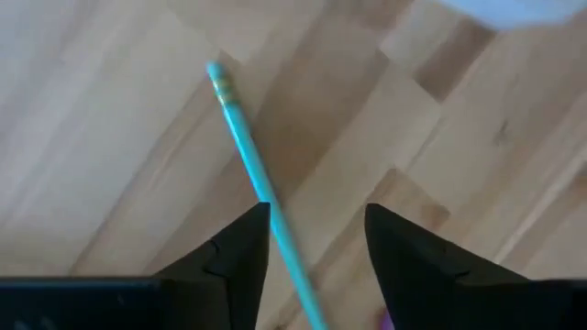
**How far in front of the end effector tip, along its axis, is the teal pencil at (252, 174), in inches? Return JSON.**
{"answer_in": 1.4}

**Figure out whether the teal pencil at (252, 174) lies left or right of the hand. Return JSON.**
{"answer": "left"}

